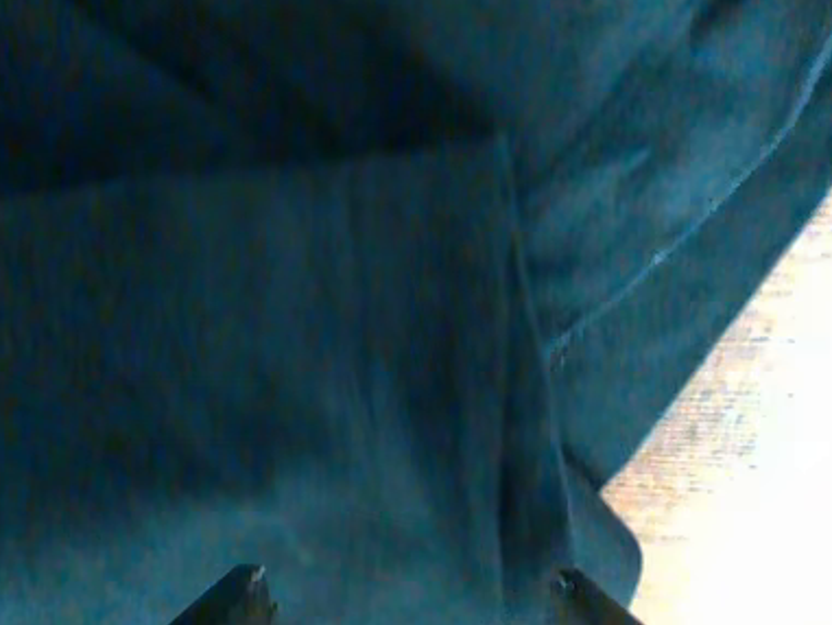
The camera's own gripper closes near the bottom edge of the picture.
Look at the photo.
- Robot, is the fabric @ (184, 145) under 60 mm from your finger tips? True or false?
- false
